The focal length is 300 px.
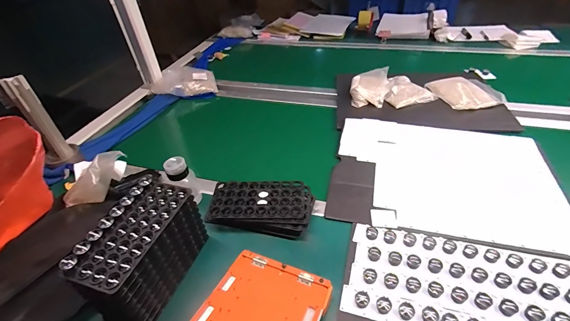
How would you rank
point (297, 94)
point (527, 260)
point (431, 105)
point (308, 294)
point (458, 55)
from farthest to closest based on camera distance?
point (458, 55) > point (297, 94) > point (431, 105) > point (527, 260) > point (308, 294)

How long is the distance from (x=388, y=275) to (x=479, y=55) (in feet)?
3.839

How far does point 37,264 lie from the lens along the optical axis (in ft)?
1.794

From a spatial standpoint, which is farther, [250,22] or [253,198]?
[250,22]

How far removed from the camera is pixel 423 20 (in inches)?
55.03

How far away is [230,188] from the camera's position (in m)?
0.641

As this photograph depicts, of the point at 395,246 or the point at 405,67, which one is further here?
the point at 405,67

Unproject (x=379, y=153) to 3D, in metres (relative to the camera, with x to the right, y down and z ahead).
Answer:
(0.241, -0.018, 0.755)

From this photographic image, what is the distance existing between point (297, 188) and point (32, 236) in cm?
53.4

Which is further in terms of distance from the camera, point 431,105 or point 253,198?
point 431,105

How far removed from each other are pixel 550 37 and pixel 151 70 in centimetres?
160.4

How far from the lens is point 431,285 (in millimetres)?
480

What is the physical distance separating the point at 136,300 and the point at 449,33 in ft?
4.694

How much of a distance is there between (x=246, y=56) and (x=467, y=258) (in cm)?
121.5

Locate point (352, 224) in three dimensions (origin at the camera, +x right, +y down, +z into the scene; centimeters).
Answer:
(13.7, 12.9, 60.0)

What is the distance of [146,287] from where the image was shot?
0.444 m

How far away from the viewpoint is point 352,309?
474 millimetres

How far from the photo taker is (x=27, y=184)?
56.1 cm

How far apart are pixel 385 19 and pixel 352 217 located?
3.996ft

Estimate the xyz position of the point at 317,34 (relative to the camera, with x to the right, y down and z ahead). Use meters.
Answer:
(0.154, -0.598, 1.410)

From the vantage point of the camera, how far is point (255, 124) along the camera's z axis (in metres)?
1.017

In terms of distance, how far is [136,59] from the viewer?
1133mm

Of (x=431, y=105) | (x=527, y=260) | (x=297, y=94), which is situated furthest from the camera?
(x=297, y=94)
